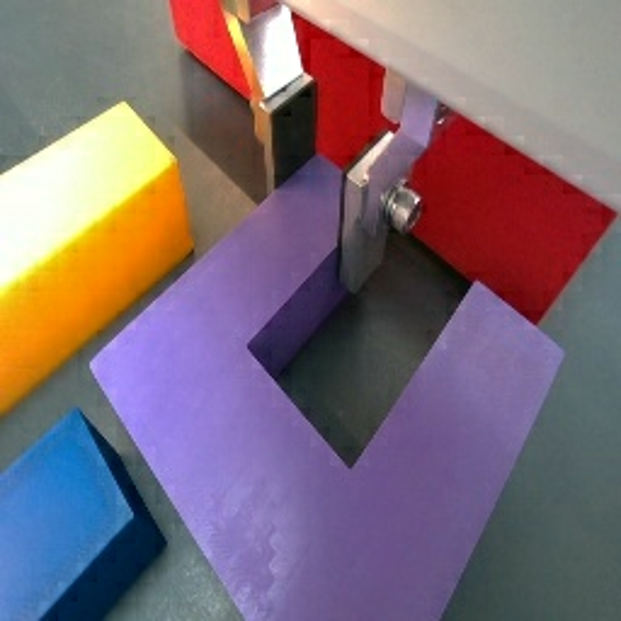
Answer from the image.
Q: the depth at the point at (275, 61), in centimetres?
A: The depth is 13.4 cm.
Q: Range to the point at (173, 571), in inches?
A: It's roughly 4.5 in from the lens.
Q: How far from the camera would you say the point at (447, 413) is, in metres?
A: That's 0.112 m.
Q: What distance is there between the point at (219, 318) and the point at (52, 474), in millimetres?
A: Looks like 56 mm.
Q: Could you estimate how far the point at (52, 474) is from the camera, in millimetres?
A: 95 mm or so.
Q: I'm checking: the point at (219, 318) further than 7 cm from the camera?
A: yep
